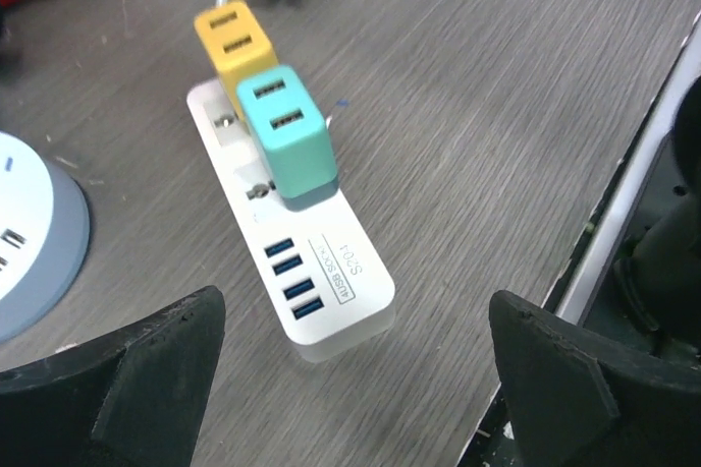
Which lateral direction should the yellow plug located at (235, 41) be displaced in so that it is horizontally centred in the frame, the camera remaining stationary?
Right.

Hey, quick question: would the teal plug located at (286, 124) be too wide for the gripper if the fingers open to 1 cm? (yes/no)
Yes.

To get the teal plug located at (286, 124) to the power strip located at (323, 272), which way does it have to go in the frame: down or up?
Down.

